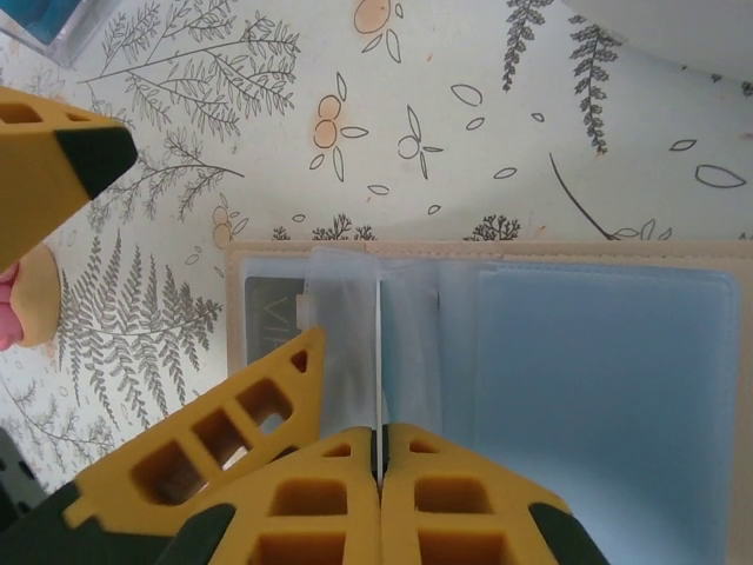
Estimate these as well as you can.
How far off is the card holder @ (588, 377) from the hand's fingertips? 5.1 centimeters
